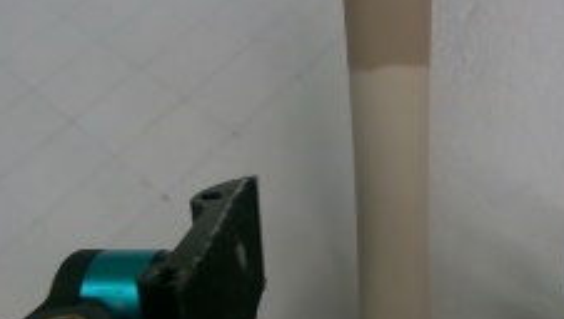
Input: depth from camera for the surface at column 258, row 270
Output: I'd estimate 0.094 m.
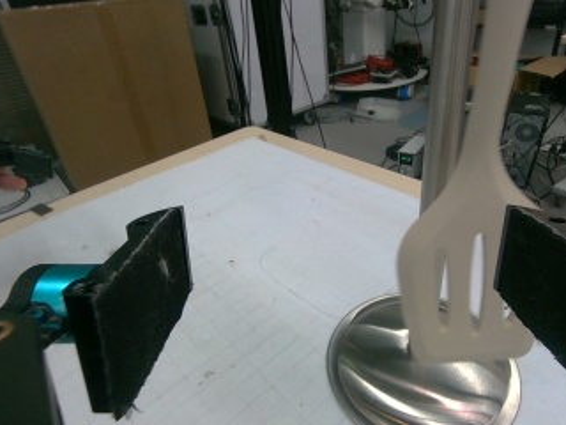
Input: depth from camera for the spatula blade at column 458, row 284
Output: I'd estimate 0.182 m.
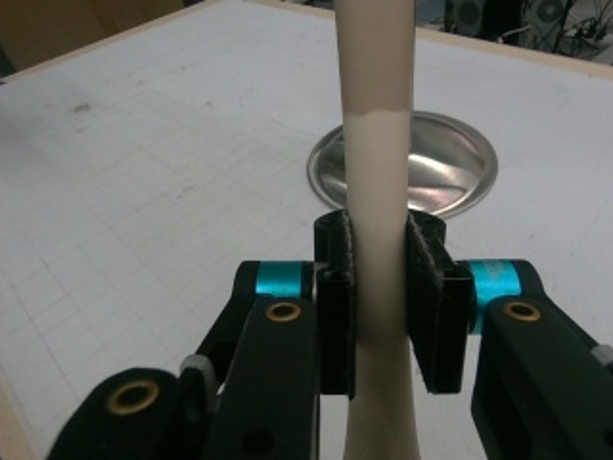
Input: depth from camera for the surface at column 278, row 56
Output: I'd estimate 0.515 m.
